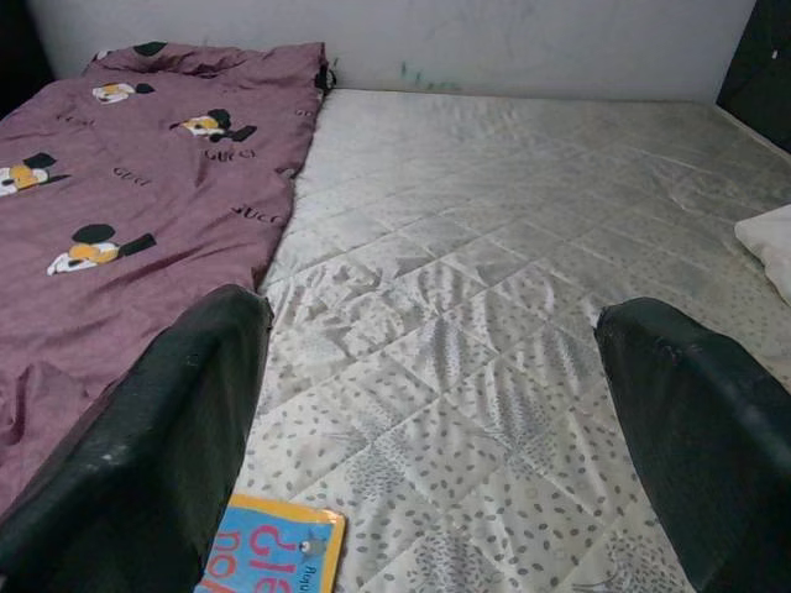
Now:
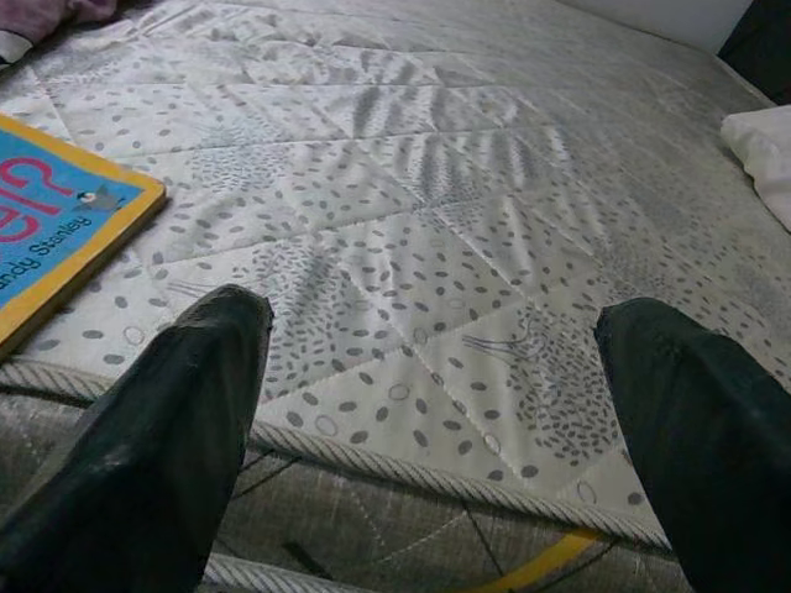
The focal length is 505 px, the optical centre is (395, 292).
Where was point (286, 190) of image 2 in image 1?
[415, 479]
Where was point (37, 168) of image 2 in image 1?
[269, 533]
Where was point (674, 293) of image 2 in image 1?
hidden
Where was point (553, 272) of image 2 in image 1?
[623, 489]
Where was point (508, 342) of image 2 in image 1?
[606, 582]
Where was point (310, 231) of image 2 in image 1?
[443, 515]
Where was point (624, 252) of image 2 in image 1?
hidden
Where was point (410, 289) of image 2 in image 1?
[526, 551]
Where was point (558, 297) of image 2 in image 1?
[632, 517]
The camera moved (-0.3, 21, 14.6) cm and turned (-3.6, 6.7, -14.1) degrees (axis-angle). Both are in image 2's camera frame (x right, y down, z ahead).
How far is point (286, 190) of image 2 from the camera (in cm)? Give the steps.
In image 1: (415, 479)
Lens distortion: small
Without the rotation = (415, 479) rotated by (3.6, -6.7, 14.1) degrees = (315, 437)
Shift in y = 437 - 190 = 247 px
Pixels from centre = 437 - 292 = 145 px
Depth = (focal length * move down - pixels from centre * move ahead) / shift = (505 * 21 - 145 * 14.6) / 247 = (10605 - 2117) / 247 = 8488 / 247 = 34.4 cm
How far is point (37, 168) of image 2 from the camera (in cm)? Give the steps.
In image 1: (269, 533)
Lens distortion: small
Without the rotation = (269, 533) rotated by (3.6, -6.7, 14.1) degrees = (156, 459)
Shift in y = 459 - 168 = 291 px
Pixels from centre = 459 - 292 = 167 px
Depth = (focal length * move down - pixels from centre * move ahead) / shift = (505 * 21 - 167 * 14.6) / 291 = (10605 - 2438.2) / 291 = 8166.8 / 291 = 28.1 cm
